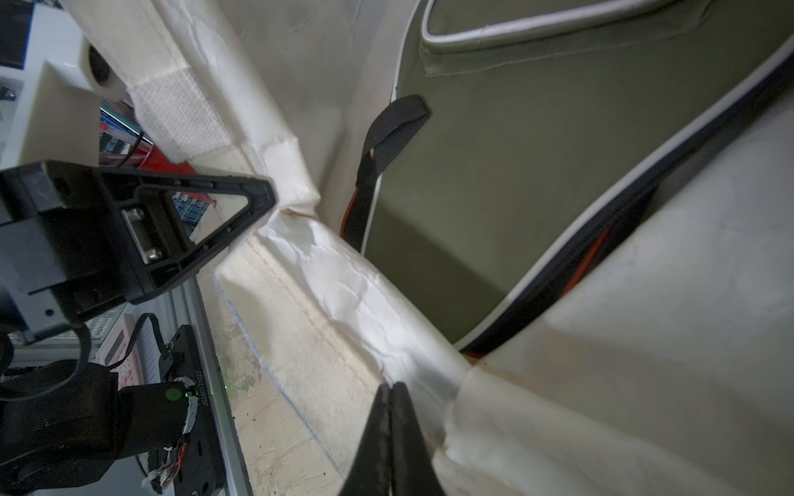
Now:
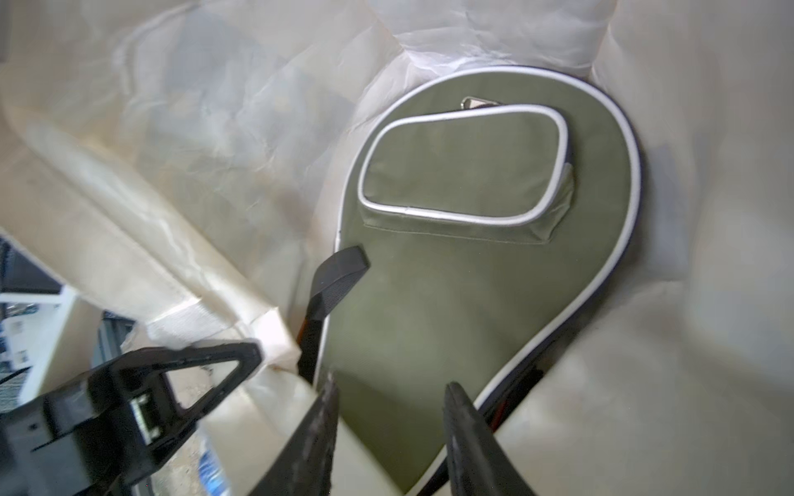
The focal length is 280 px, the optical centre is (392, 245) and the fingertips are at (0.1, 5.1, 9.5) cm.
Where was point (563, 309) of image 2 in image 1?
[708, 107]
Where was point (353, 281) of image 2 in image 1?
[410, 133]
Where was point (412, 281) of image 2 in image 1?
[485, 120]
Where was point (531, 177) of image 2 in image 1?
out of view
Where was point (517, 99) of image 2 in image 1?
out of view
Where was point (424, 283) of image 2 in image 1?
[502, 120]
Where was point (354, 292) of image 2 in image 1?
[410, 147]
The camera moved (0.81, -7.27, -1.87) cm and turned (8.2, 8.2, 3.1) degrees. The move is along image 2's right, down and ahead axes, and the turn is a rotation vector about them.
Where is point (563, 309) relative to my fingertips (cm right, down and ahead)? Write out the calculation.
Same point in image 1: (708, 107)
Lens distortion: small
Corrected for the turn = (708, 107) rotated by (-8.2, -8.2, -3.1) degrees = (610, 155)
Shift in y = 155 - 309 = -154 px
Pixels from centre = 155 - 245 = -90 px
Depth = (focal length × move down - pixels from centre × move ahead) / shift = (280 × (-7.27) - (-90) × (-1.87)) / (-154) = (-2035.6 - 168.3) / (-154) = -2203.9 / (-154) = 14.3 cm
Right of the camera ≈ 8.7 cm
Down from the camera ≈ 3.1 cm
From the fingertips = (right, down, depth) - fingertips = (8.7, 3.1, 14.3) - (0.1, 5.1, 9.5) = (8.6, -2.0, 4.8) cm
Between the fingers? no
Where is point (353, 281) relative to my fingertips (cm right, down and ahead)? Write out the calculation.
Same point in image 1: (410, 133)
Lens distortion: small, but non-square pixels can throw off triangulation
Depth ≈ 21.3 cm
Right of the camera ≈ -3.0 cm
Down from the camera ≈ 2.5 cm
From the fingertips = (right, down, depth) - fingertips = (-3.0, 2.5, 21.3) - (0.1, 5.1, 9.5) = (-3.1, -2.6, 11.8) cm
Between the fingers? no
